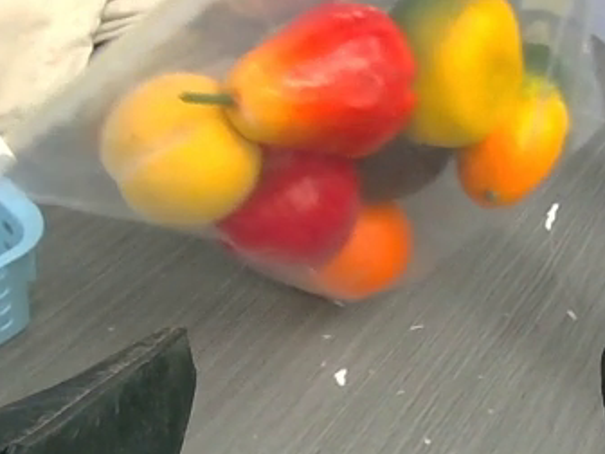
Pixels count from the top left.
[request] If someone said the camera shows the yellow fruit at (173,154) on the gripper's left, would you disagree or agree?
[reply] Agree
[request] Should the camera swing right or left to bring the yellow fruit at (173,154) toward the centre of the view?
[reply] Left
